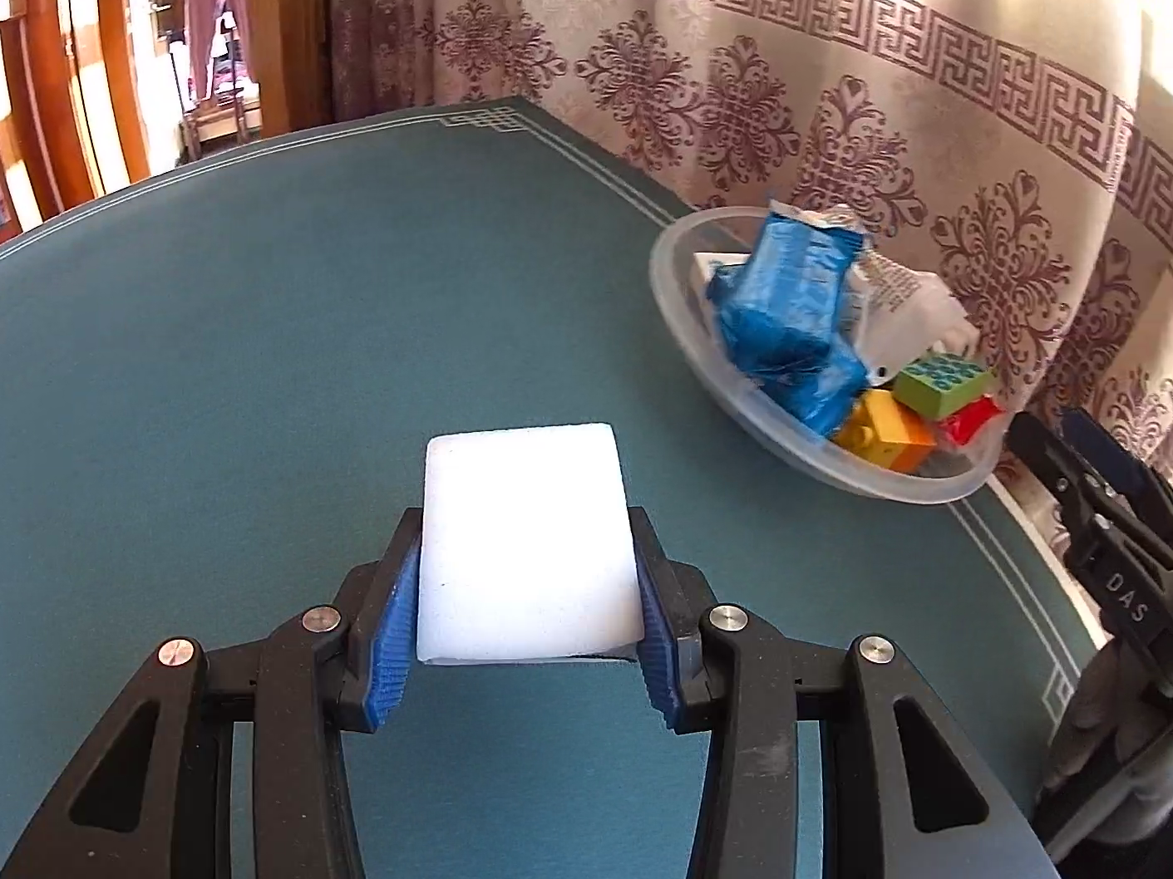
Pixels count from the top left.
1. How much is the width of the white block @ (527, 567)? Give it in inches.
1.7 inches
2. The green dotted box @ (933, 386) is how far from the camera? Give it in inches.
6.8 inches
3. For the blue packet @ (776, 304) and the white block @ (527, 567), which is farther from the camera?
the blue packet
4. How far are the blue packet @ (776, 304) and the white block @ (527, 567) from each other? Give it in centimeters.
14.7 centimeters
